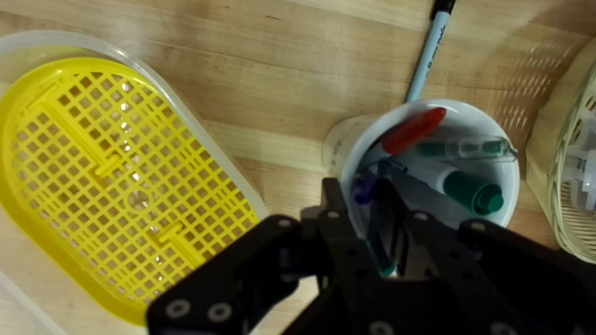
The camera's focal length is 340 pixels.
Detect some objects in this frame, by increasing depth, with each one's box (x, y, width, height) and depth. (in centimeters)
- clear plastic part: [407, 135, 110, 27]; 15.6 cm
- green marker: [388, 155, 116, 60]; 15.9 cm
- red marker: [358, 107, 88, 63]; 16.9 cm
- purple marker: [354, 160, 36, 45]; 17.4 cm
- beige woven basket: [526, 40, 70, 223]; 24.8 cm
- light blue marker: [406, 0, 49, 102]; 27.2 cm
- yellow plastic basket tray: [0, 58, 257, 266]; 27.5 cm
- clear plastic container: [0, 31, 267, 303]; 30.5 cm

